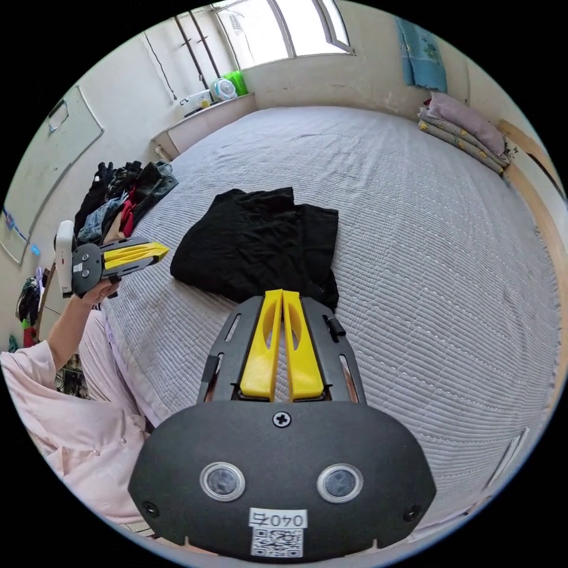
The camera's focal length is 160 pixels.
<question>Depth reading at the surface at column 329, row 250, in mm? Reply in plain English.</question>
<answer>Roughly 251mm.</answer>
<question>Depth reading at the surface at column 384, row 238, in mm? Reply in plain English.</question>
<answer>Roughly 263mm.</answer>
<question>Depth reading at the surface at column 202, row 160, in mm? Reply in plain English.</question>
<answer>Roughly 649mm.</answer>
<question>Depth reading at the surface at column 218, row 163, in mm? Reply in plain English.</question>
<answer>Roughly 566mm.</answer>
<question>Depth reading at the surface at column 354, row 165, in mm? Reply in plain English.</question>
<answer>Roughly 378mm.</answer>
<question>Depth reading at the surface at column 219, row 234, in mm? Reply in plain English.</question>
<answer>Roughly 299mm.</answer>
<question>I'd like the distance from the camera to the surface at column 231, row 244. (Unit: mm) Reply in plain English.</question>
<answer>About 290mm.</answer>
